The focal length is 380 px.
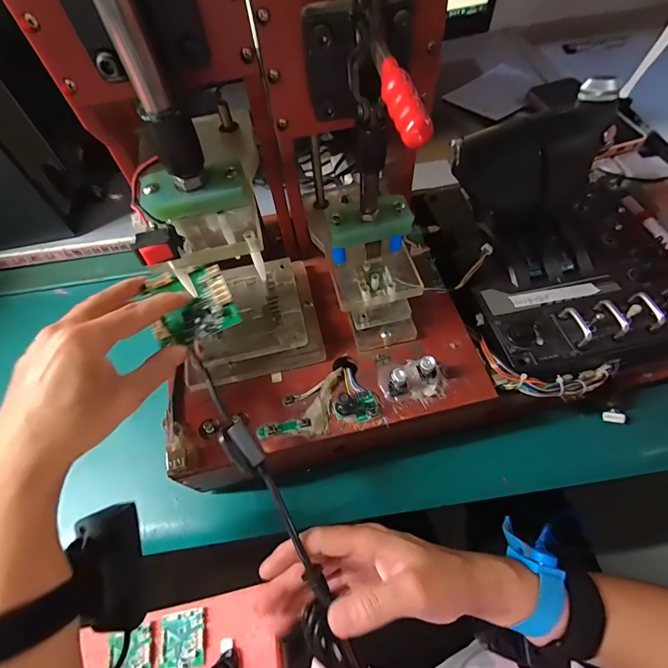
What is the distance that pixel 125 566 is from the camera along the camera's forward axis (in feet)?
0.778

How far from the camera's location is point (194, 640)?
478 mm

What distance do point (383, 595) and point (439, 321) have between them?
7.91 inches

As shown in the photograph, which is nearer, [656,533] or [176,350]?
[176,350]

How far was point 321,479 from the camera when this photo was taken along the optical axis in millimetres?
336

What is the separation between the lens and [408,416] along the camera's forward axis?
27.9 centimetres

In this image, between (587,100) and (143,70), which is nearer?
(143,70)

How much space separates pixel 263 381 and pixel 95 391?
0.122 meters

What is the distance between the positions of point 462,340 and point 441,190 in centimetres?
18.8

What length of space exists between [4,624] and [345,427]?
205 millimetres

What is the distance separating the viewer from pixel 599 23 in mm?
700

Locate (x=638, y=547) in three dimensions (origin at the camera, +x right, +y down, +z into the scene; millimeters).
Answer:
(952, 668, 1163)

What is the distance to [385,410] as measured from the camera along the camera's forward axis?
0.921 ft

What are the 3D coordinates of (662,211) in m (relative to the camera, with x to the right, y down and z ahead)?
(0.396, -0.147, 0.454)

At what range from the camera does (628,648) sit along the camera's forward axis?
269mm

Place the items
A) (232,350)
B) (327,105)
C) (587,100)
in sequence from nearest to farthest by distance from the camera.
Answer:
1. (327,105)
2. (232,350)
3. (587,100)

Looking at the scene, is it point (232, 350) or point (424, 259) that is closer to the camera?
point (232, 350)

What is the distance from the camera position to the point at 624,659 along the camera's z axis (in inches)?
10.60

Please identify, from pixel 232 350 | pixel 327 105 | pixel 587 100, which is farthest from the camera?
pixel 587 100

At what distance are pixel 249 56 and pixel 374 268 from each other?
0.158m

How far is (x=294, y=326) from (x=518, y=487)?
0.235 meters

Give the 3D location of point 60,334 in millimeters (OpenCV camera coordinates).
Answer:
(-151, 0, 208)

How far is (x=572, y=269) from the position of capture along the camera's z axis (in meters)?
0.347
